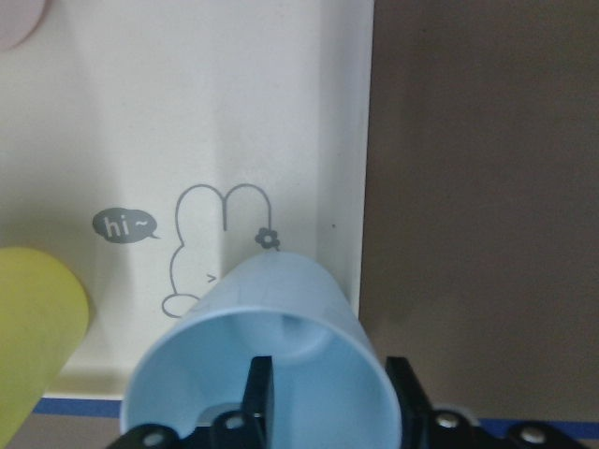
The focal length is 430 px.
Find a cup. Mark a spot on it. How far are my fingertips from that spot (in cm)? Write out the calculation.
Where the fingertips would meet: at (335, 381), depth ~ 16.0 cm
Cup: at (279, 308), depth ~ 11.5 cm
Ahead = object depth - fingertip depth = 11.5 - 16.0 = -4.5 cm
Right of the fingertips ~ -1.8 cm
Down from the fingertips ~ -3.6 cm
Total distance = sqrt(ahead**2 + right**2 + down**2) = sqrt((-4.5)**2 + (-1.8)**2 + (-3.6)**2) = 6.0 cm
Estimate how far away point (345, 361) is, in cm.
17.5
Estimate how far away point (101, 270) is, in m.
0.197
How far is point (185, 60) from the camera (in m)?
0.174
